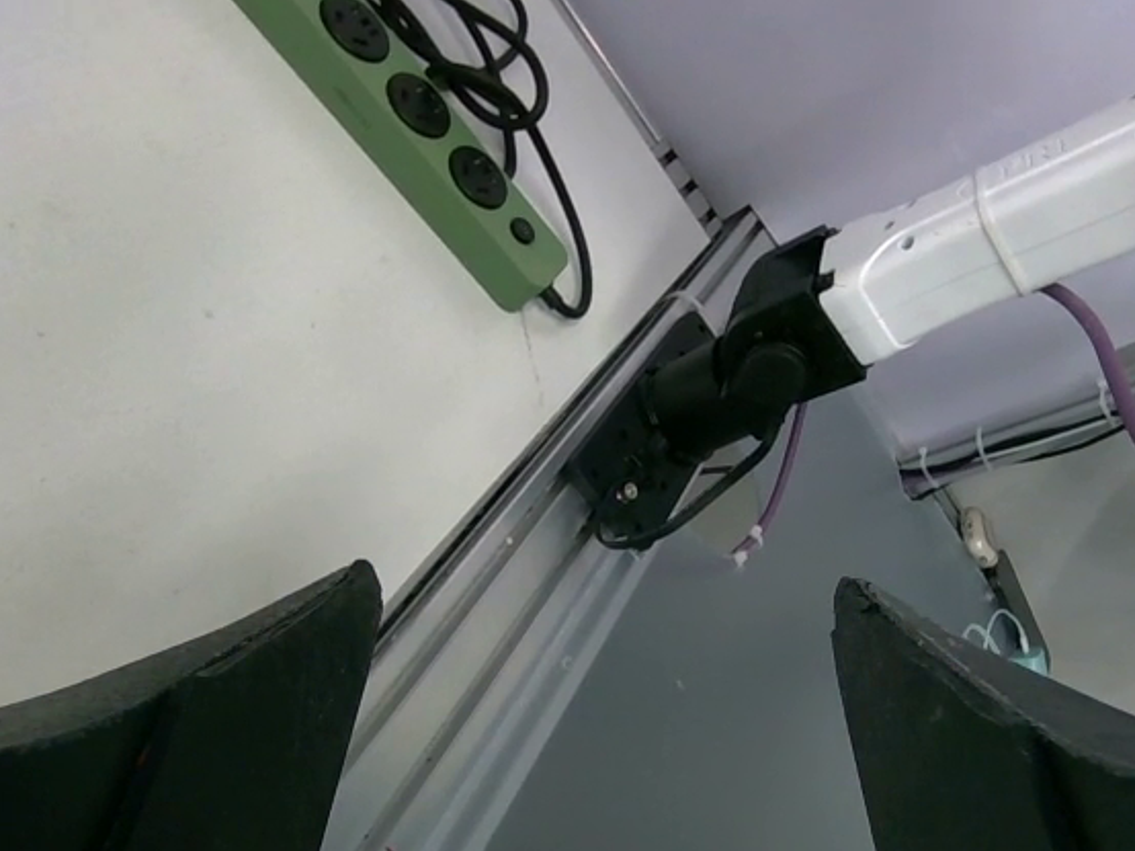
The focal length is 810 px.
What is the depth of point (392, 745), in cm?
32.8
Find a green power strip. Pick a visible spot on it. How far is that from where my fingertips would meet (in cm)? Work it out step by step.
Where the fingertips would meet: at (604, 591), depth ≈ 14.9 cm
Green power strip: at (337, 44), depth ≈ 38.5 cm
Forward = object depth - fingertip depth = 38.5 - 14.9 = 23.6 cm
Right of the fingertips ≈ -13.9 cm
Down from the fingertips ≈ -23.6 cm
Total distance = sqrt(forward^2 + right^2 + down^2) = sqrt(23.6^2 + (-13.9)^2 + (-23.6)^2) = 36.2 cm
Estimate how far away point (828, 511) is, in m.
0.646
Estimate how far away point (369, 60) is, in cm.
39.6
